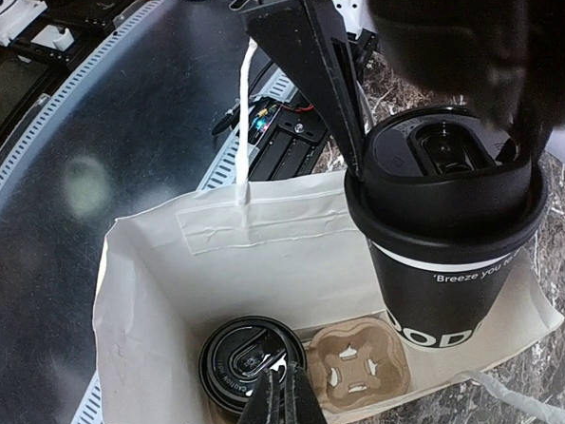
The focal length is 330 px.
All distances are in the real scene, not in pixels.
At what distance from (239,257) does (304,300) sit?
0.103 m

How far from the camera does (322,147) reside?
1.543 ft

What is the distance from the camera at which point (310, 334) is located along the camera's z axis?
352 millimetres

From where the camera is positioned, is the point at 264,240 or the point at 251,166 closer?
the point at 264,240

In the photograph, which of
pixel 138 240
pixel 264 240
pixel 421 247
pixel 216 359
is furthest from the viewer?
pixel 216 359

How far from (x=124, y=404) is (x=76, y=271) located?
0.313 metres

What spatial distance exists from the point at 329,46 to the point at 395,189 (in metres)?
0.051

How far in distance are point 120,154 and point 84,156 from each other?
0.065 meters

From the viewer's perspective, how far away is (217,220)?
0.654 ft

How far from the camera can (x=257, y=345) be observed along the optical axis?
27.4cm

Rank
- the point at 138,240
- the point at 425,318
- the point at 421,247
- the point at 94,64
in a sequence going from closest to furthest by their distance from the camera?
the point at 421,247 → the point at 425,318 → the point at 138,240 → the point at 94,64

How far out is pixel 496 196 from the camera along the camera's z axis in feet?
0.293

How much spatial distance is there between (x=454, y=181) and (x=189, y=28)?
2.037 ft

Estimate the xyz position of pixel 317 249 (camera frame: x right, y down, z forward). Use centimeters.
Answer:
(2.6, 2.8, 23.9)

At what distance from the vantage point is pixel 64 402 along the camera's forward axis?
0.319m

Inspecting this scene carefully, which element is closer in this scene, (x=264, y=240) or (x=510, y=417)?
(x=264, y=240)

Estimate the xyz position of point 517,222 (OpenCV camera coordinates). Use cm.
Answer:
(8.0, 0.3, 9.1)

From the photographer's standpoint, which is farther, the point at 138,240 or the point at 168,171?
the point at 168,171

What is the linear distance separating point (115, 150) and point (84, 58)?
261 millimetres

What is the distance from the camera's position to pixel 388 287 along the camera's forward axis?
140 millimetres

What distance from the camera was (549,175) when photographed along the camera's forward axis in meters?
0.493

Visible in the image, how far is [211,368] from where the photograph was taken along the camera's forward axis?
0.854ft

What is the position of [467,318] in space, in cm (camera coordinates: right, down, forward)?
(8.5, 4.8, 12.8)
